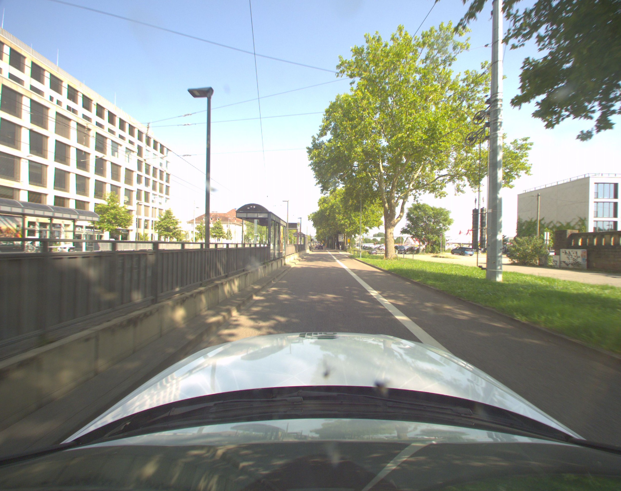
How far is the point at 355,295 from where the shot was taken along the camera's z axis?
6759 mm

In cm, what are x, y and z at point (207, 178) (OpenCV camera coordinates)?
(-260, -157, 563)

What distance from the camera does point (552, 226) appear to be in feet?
155

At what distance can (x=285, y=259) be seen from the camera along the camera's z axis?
1639cm

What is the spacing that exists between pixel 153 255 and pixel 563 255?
93.6 feet

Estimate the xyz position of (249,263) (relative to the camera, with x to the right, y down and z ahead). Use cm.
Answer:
(-235, 67, 831)

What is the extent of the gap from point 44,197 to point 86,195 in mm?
5616

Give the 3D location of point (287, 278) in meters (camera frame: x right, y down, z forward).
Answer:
(-1.19, 1.47, 10.04)

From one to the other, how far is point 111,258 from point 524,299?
19.9 meters

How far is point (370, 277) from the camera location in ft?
33.6

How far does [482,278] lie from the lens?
27.4ft

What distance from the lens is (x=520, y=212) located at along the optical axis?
54705 millimetres

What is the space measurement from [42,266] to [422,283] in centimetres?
1713

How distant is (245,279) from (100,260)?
1241 cm

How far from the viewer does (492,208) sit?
893cm

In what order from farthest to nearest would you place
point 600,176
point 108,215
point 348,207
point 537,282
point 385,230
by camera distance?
1. point 600,176
2. point 108,215
3. point 348,207
4. point 385,230
5. point 537,282

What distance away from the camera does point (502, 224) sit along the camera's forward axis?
885 cm

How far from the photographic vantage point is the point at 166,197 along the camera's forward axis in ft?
233

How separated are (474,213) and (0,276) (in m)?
19.1

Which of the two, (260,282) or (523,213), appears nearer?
(260,282)

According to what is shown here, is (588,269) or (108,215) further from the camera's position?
(108,215)

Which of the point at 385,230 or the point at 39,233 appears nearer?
the point at 39,233

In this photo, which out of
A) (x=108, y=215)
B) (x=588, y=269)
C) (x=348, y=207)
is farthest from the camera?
(x=108, y=215)
